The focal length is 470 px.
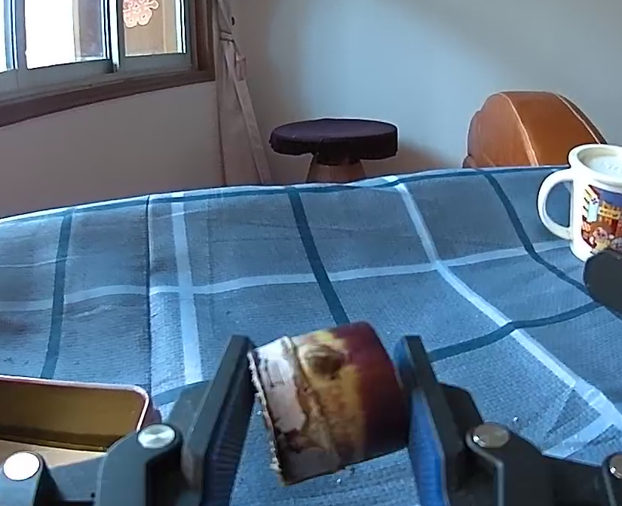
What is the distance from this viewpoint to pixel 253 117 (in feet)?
7.720

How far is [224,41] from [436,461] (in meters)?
2.419

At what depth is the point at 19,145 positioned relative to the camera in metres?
1.134

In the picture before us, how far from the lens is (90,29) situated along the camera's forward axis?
1.474 meters

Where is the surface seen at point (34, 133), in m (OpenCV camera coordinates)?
(-0.842, -0.352, 1.182)

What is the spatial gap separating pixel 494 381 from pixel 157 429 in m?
0.220

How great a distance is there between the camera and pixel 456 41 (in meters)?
2.133

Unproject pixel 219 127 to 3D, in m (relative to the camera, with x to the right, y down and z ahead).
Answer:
(-0.489, -0.657, 2.339)

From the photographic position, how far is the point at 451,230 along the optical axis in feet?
1.328

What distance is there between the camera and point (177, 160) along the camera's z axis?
201.3cm

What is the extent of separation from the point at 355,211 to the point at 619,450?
290 millimetres

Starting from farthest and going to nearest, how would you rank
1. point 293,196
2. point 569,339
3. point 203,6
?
point 203,6, point 293,196, point 569,339

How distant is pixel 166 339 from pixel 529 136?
1219 millimetres

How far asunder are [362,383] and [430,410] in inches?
0.61

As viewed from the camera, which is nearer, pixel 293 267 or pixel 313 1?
pixel 293 267

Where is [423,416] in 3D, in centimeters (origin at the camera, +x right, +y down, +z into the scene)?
(2.2, 3.3, 8.6)

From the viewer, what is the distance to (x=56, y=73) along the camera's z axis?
4.261ft

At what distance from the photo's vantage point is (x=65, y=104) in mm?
1296

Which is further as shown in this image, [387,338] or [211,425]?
[387,338]

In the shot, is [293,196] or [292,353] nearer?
[292,353]

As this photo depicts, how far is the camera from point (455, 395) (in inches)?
3.68

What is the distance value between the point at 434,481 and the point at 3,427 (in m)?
0.241

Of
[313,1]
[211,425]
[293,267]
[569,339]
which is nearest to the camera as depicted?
[211,425]
